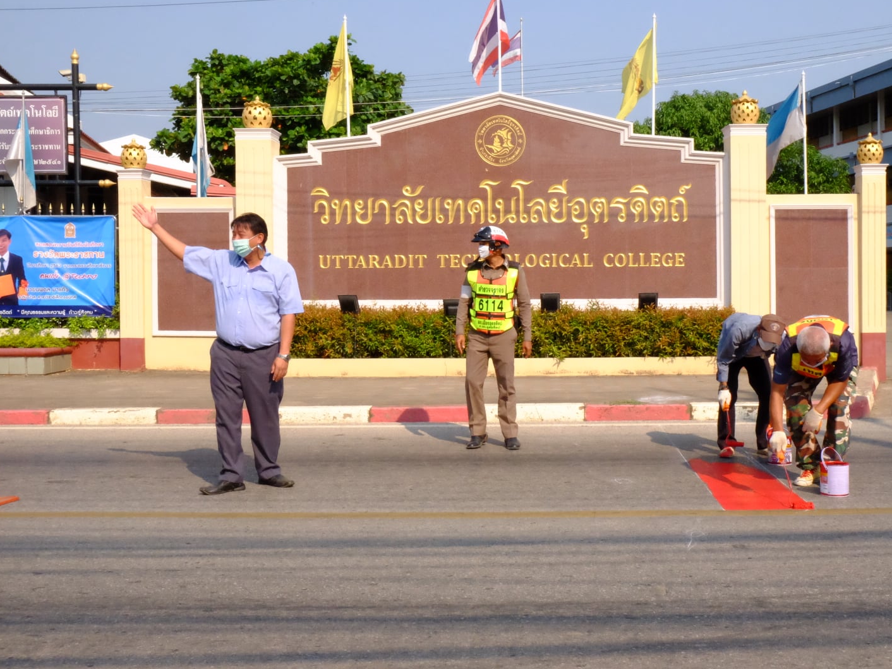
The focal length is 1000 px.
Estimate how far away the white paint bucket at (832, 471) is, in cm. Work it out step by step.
Opposite edges: (833, 448), (833, 496)
Actual size ≈ 32.1 cm
Size in the image = 496 - 448 = 48 px
Distance = focal length × actual size / size in the image = 1000 × 32.1 / 48 = 668.8 cm
